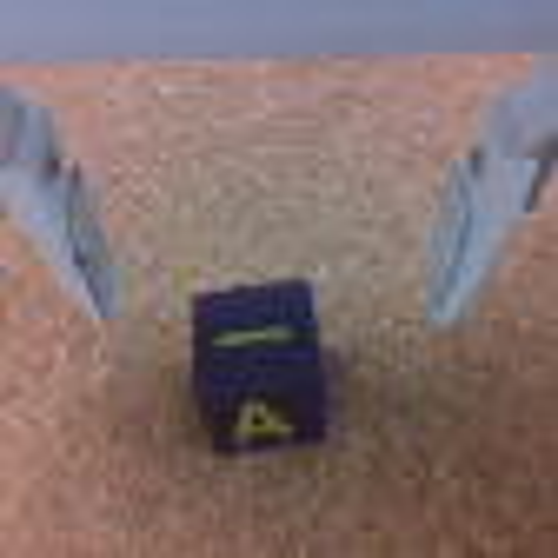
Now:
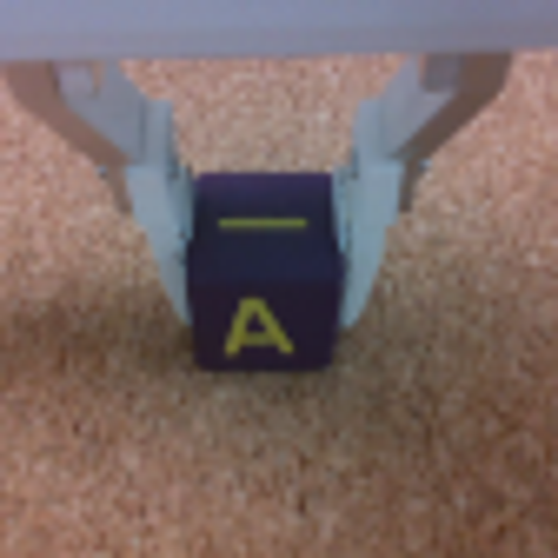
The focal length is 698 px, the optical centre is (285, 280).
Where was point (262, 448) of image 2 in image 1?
[279, 510]
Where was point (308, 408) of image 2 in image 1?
[318, 472]
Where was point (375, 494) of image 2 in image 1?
[372, 549]
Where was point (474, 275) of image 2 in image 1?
[469, 341]
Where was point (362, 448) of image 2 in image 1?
[363, 508]
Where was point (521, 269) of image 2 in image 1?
[512, 333]
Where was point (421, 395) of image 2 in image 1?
[416, 458]
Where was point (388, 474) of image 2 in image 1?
[384, 531]
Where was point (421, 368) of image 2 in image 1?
[417, 433]
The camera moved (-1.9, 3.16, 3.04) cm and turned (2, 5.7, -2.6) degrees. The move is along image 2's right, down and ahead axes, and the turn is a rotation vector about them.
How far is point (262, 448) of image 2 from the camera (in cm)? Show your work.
In image 1: (279, 510)
Lens distortion: small
Without the rotation = (279, 510) rotated by (-2, -5.7, 2.6) degrees = (198, 537)
Parallax in y = 537 - 448 = 89 px
Pixels from centre = 537 - 280 = 257 px
Depth = (focal length * move down - pixels from centre * move ahead) / parallax = (698 * 3.16 - 257 * 3.04) / 89 = (2205.68 - 781.28) / 89 = 1424.4 / 89 = 16.0 cm
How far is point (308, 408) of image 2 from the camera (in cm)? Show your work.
In image 1: (318, 472)
Lens distortion: small
Without the rotation = (318, 472) rotated by (-2, -5.7, 2.6) degrees = (239, 498)
Parallax in y = 498 - 408 = 90 px
Pixels from centre = 498 - 280 = 218 px
Depth = (focal length * move down - pixels from centre * move ahead) / parallax = (698 * 3.16 - 218 * 3.04) / 90 = (2205.68 - 662.72) / 90 = 1542.96 / 90 = 17.1 cm
